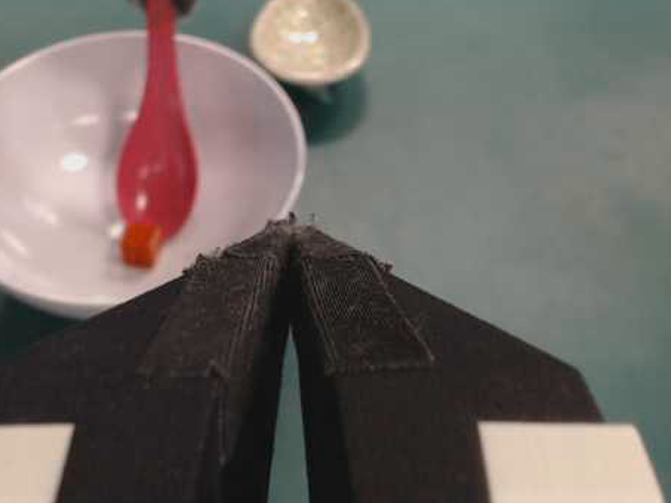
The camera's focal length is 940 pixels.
Operator: how far away is the spot at pixel column 587, row 43 from the camera in this shot
Robot: Approx. 520 mm
Operator: Depth of the spot at pixel column 656, row 272 from the viewer?
Robot: Approx. 419 mm
Operator: From the spot at pixel column 542, row 138, how far is the spot at pixel column 656, row 272?
Robot: Approx. 91 mm
Operator: Can you measure the spot at pixel column 391, row 21 to the spot at pixel column 428, row 28?
Robot: Approx. 21 mm
Operator: depth of the spot at pixel column 391, row 21
Robot: Approx. 523 mm
Operator: How far back from the spot at pixel column 137, row 215 is the spot at pixel column 542, row 138 along the optical axis?
Robot: Approx. 82 mm
Operator: Quick one: the spot at pixel column 360, row 201 nearer the lens than the spot at pixel column 428, row 28? Answer yes or no.
Robot: Yes
Operator: Can you measure the spot at pixel column 360, row 201 to the spot at pixel column 137, row 215?
Robot: Approx. 105 mm
